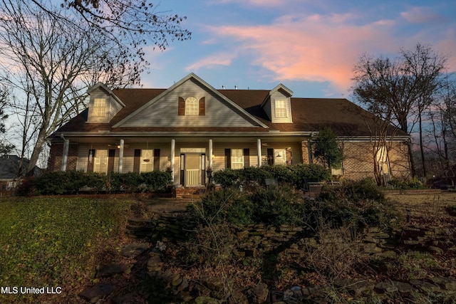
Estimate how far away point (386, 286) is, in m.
3.791
